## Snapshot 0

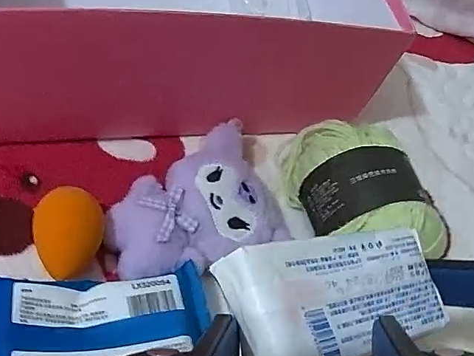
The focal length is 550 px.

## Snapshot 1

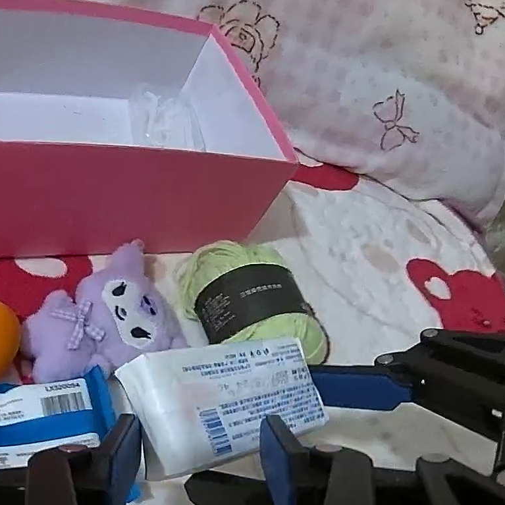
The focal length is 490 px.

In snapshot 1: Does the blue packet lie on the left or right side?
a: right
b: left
b
